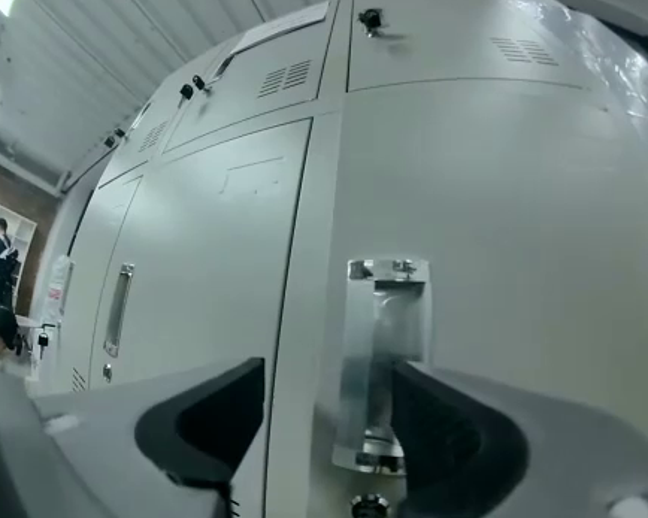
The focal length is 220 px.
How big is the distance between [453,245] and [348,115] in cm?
14.6

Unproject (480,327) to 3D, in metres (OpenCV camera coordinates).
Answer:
(0.083, 0.038, 0.104)

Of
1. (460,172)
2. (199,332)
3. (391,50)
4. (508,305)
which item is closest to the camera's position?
(508,305)

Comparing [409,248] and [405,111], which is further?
[405,111]

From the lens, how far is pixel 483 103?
141mm

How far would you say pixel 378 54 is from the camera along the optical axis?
20.1 cm

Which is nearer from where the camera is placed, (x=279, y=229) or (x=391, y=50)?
(x=279, y=229)

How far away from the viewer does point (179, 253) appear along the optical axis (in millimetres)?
197

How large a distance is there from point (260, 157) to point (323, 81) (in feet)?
0.392

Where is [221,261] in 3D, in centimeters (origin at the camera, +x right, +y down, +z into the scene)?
(-8.3, 0.3, 17.5)

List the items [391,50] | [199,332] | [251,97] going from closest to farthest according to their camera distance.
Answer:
[199,332]
[391,50]
[251,97]

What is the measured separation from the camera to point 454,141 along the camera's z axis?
140 millimetres

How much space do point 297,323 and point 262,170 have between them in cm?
13.7

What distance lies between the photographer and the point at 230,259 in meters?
0.172

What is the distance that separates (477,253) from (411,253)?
39 millimetres

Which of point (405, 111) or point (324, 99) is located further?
point (324, 99)

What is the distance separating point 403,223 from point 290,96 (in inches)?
8.03

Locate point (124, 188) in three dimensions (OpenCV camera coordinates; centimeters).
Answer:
(-34.8, -11.8, 30.7)

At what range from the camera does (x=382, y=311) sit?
0.118 meters

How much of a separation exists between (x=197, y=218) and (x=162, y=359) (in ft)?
0.443

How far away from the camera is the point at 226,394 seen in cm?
6.5

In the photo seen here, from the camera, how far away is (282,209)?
6.69 inches

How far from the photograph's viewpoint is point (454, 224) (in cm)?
12.4
